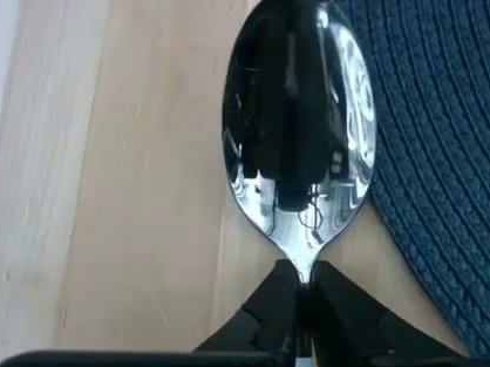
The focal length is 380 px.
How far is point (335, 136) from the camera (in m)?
0.10
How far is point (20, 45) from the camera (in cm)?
11.8
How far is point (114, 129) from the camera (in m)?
0.11
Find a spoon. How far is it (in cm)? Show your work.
Pixel: (299, 117)
Edges: (224, 154), (373, 154)
Span in pixels = 373 − 224 = 149 px
Physical span ≈ 4.2 cm
Depth = focal length × physical span ÷ span in pixels = 380 × 4.2 ÷ 149 = 10.7 cm
